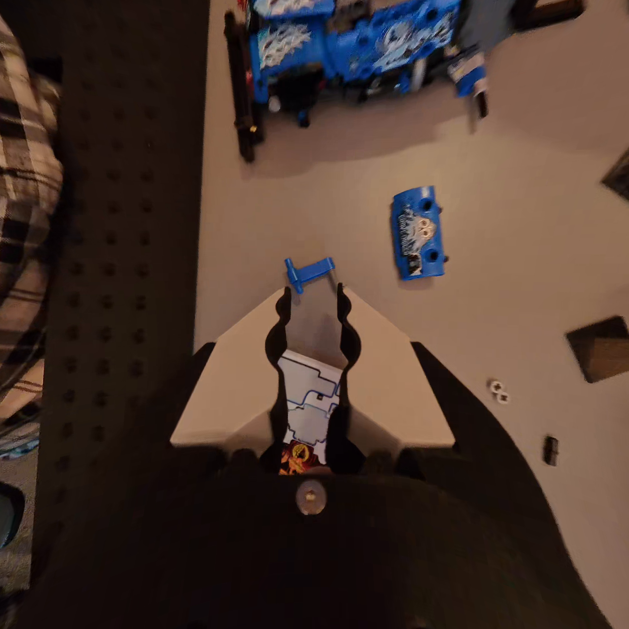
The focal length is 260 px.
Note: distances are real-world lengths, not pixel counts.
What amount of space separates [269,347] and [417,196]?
0.452ft

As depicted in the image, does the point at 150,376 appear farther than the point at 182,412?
Yes

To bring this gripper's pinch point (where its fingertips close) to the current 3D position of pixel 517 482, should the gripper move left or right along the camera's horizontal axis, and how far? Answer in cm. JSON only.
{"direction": "right", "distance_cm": 4.2}

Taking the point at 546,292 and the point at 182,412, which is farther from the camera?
the point at 546,292

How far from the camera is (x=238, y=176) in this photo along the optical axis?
0.19 metres

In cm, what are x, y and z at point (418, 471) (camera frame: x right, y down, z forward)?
(2.3, 3.5, 5.8)

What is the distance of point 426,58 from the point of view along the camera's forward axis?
0.15 meters

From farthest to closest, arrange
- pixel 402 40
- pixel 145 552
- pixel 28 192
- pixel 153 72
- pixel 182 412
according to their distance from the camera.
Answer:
1. pixel 153 72
2. pixel 28 192
3. pixel 402 40
4. pixel 182 412
5. pixel 145 552

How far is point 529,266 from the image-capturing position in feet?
0.56

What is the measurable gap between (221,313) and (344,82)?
0.553 feet

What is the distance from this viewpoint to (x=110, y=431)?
17.0 centimetres

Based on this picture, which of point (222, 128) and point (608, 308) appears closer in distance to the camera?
point (608, 308)

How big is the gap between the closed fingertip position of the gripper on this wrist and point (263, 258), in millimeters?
56

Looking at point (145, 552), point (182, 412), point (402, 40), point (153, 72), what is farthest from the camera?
point (153, 72)

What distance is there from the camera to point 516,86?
0.576 feet

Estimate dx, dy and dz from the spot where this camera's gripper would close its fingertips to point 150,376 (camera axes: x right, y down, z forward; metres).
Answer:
(-0.107, 0.055, 0.018)

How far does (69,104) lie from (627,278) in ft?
1.26

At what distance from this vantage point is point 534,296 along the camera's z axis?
0.17m

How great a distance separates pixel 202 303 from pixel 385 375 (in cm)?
15.2

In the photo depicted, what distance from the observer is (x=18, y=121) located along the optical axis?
0.16m

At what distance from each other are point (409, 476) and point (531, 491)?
0.02 metres

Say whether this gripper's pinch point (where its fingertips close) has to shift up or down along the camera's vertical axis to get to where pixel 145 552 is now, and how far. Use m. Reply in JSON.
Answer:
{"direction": "down", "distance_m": 0.053}

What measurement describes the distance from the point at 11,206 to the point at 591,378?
1.160 ft

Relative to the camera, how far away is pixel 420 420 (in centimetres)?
6.8

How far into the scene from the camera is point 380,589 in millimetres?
39

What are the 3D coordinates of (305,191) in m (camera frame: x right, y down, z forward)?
(-0.007, -0.087, 0.186)

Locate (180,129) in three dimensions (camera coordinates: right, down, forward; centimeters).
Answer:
(-9.2, -12.7, 18.2)
